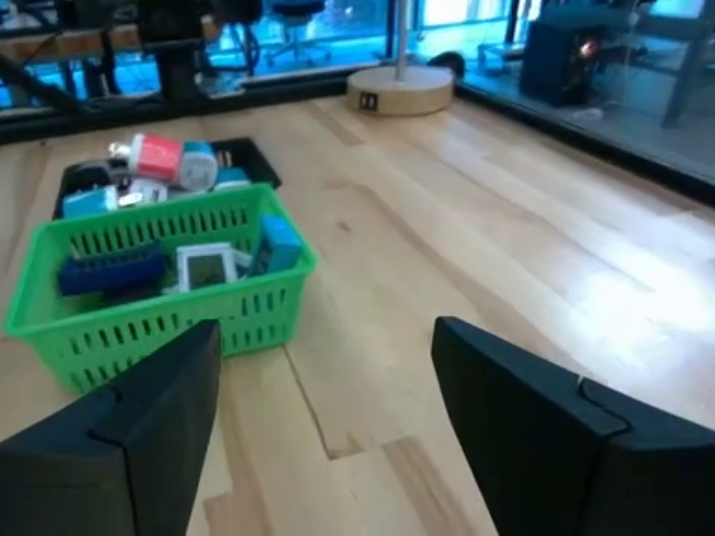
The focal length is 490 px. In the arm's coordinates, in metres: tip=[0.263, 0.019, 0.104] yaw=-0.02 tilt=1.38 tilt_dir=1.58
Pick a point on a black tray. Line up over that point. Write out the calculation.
Black tray: pixel (79, 179)
Where the gripper would land: below the image
Gap right in the image ≈ -0.179 m
Gap up in the image ≈ 0.263 m
Image right, in the arm's axes = (cos(yaw), sin(yaw)) = (cos(-0.02), sin(-0.02)) = (1.000, -0.020)
Image up, in the arm's axes = (-sin(yaw), cos(yaw)) = (0.020, 1.000)
Move = gap right · image right + gap up · image up = -0.179 · (1.000, -0.020) + 0.263 · (0.020, 1.000) = (-0.174, 0.267) m
New position = tip + move = (0.263, 0.019) + (-0.174, 0.267) = (0.089, 0.286) m
Length of the move = √((-0.174)² + 0.267²) = 0.319 m
Lined up before moving (within 0.02 m)? 0.319 ≥ 0.02, so no
